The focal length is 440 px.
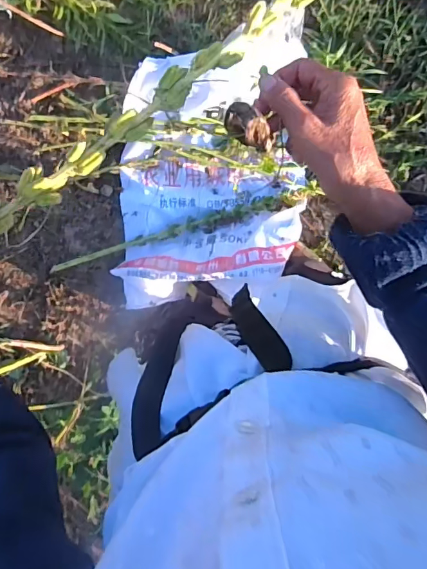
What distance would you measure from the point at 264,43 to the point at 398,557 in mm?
1065

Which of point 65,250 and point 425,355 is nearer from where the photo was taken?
point 425,355

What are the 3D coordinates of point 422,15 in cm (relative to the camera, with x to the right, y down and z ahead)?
(54.5, -70.8, 110.0)

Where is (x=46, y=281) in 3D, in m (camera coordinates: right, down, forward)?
(-0.477, -0.017, 1.236)

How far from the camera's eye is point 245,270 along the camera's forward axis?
1103 mm

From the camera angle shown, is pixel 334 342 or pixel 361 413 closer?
pixel 361 413

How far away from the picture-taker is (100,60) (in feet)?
3.76

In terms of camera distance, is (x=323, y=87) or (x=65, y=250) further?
(x=65, y=250)

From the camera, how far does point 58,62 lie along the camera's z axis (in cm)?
115.8

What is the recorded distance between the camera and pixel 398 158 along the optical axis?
116.7 cm

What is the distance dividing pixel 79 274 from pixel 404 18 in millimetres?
1112

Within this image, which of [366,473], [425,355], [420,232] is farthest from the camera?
[425,355]

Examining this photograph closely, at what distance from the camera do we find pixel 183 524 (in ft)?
0.89

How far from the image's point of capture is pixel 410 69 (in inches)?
44.31

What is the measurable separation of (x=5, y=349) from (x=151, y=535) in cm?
116.3

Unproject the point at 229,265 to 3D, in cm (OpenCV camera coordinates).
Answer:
(3.5, -5.8, 111.5)

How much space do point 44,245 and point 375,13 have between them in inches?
43.20

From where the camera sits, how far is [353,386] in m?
0.39

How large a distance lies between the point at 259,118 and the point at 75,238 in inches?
40.67

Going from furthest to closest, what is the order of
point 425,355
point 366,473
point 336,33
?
point 336,33
point 425,355
point 366,473

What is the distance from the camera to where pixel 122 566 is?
0.25 metres

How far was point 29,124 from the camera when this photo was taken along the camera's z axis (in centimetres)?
116.1

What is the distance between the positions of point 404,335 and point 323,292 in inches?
6.79
